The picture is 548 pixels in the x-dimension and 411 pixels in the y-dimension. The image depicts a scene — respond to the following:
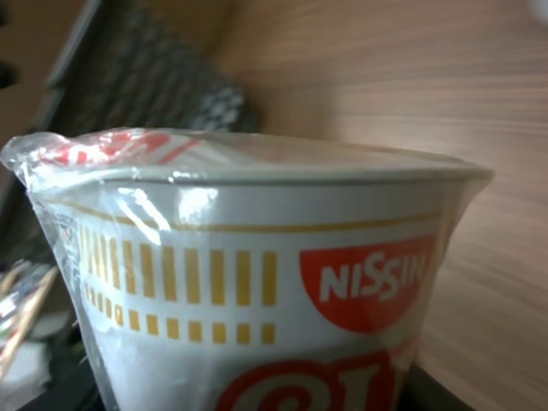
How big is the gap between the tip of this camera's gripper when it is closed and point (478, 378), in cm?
22.9

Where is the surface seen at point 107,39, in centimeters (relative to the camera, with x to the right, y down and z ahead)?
(-19.8, -19.8, 42.6)

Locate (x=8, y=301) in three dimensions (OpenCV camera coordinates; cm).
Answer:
(-151.4, 55.1, 201.1)

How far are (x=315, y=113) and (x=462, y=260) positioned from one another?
281 millimetres

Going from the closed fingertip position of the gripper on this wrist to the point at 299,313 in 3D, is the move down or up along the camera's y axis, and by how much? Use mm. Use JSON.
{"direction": "up", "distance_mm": 18}

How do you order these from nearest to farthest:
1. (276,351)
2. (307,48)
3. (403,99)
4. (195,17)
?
(276,351) → (403,99) → (307,48) → (195,17)

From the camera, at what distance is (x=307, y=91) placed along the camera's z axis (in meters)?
0.53

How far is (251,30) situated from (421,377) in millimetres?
811

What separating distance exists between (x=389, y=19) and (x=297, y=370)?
494mm

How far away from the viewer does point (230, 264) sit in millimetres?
53

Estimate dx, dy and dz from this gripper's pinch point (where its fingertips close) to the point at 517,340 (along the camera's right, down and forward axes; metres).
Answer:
(0.163, 0.053, 0.152)

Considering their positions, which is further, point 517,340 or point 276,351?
point 517,340

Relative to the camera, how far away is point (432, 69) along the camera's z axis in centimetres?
38.2

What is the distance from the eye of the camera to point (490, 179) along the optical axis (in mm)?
287

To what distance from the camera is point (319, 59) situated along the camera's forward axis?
54.1 centimetres

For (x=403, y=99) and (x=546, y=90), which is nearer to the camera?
(x=546, y=90)

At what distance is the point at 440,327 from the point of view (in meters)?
0.28

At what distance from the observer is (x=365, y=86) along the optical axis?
17.57 inches

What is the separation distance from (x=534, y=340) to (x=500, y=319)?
2.2 centimetres

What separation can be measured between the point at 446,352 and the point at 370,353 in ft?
0.83

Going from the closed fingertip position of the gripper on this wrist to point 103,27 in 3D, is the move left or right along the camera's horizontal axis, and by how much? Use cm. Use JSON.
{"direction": "left", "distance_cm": 19.4}

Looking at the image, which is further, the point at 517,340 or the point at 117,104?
the point at 117,104

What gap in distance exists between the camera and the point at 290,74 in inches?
23.04

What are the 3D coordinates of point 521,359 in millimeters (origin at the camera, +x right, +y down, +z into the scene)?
(156, 97, 242)

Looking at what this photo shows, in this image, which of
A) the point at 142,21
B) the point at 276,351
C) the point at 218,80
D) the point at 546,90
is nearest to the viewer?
the point at 276,351

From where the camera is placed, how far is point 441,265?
296mm

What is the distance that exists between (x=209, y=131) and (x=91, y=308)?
50.4cm
